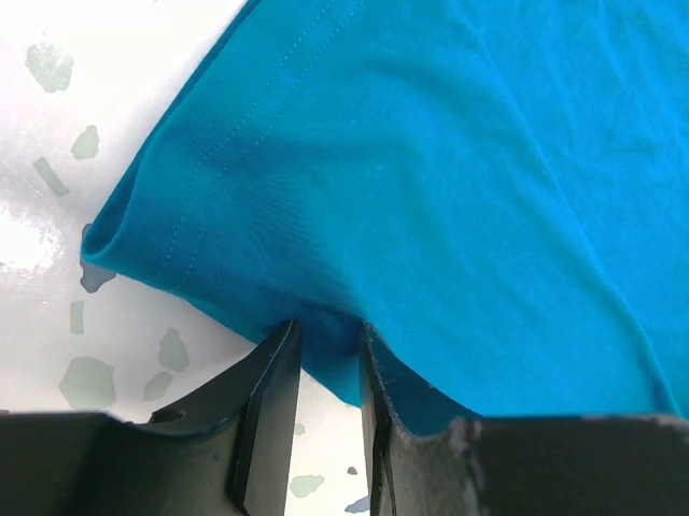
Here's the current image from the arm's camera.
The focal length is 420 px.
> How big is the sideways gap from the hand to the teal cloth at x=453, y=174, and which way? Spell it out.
Right five centimetres.
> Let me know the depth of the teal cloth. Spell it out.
Sixteen centimetres.
